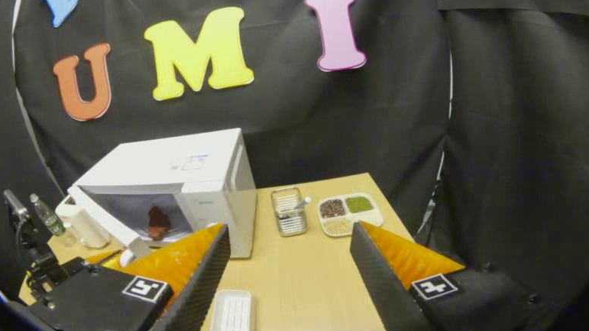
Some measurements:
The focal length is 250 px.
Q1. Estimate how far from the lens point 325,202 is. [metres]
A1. 0.710 metres

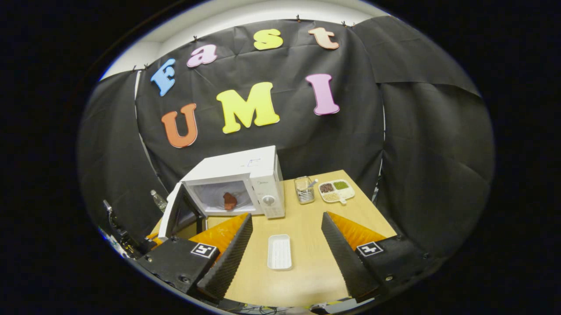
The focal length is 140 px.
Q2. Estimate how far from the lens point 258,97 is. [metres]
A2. 0.759 metres

